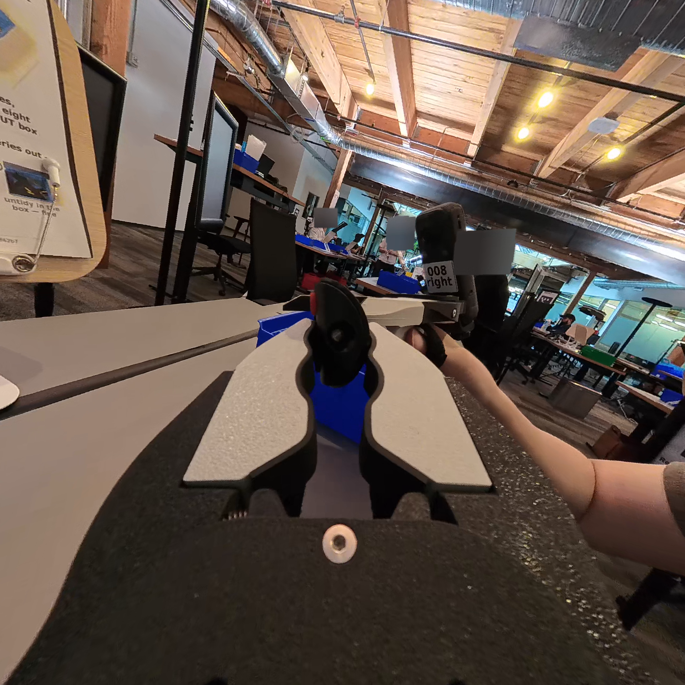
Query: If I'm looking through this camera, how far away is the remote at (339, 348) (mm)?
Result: Approximately 113 mm.
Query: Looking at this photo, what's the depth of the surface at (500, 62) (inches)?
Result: Around 115.4 in.
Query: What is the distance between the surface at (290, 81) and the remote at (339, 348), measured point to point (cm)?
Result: Straight line: 542.0 cm.
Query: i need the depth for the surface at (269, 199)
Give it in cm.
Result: I'd estimate 259.1 cm.
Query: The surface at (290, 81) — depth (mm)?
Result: The depth is 4037 mm.
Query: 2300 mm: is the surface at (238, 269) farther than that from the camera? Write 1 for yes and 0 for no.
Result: 1
